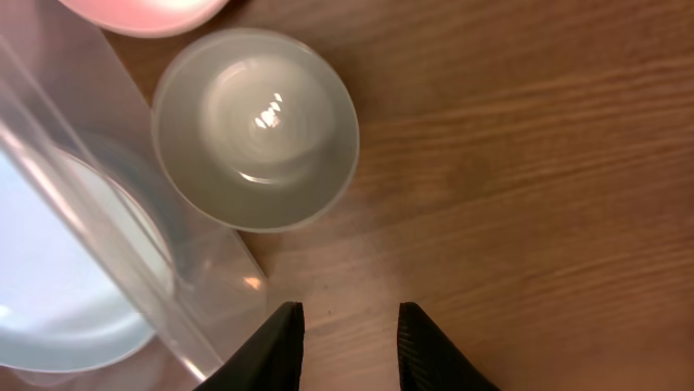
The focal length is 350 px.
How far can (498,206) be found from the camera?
28.5 centimetres

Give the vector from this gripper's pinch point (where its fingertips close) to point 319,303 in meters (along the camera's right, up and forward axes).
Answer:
(-0.021, -0.061, 0.214)

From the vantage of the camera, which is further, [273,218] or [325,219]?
[325,219]

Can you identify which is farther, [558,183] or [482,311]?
[482,311]

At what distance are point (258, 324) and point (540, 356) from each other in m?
0.279

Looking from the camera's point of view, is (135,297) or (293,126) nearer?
(293,126)

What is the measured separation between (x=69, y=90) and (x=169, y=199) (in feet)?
0.312

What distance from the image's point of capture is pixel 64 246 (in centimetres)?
26.2

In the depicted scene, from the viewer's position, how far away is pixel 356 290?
0.307 metres

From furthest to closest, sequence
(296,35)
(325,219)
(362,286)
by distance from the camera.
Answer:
(362,286) > (325,219) > (296,35)

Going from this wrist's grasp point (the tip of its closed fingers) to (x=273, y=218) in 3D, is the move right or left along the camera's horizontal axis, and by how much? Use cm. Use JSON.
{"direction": "left", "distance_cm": 4.8}

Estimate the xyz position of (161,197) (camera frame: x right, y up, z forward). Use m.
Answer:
(-0.138, -0.002, 0.265)

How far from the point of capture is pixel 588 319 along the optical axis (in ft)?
1.097

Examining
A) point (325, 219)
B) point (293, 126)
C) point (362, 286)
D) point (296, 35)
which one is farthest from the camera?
point (362, 286)

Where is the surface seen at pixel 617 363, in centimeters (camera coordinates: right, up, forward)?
(28.1, -17.4, 35.8)

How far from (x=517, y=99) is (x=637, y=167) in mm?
121

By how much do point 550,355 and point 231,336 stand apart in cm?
31.2

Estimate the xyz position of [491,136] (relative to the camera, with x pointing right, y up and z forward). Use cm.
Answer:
(11.1, 4.3, 26.3)

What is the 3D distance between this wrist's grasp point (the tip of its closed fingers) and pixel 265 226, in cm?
15.0

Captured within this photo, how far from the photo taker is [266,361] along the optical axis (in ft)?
0.209

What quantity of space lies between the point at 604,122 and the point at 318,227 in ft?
0.764

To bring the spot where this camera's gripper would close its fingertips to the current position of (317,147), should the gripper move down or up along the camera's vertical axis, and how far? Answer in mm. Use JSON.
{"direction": "up", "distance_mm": 69}

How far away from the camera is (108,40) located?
224 mm

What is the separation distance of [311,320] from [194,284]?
0.106 metres

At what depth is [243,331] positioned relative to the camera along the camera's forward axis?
31.5 centimetres

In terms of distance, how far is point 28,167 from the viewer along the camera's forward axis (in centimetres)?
24.5

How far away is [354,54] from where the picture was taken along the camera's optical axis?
0.237 m
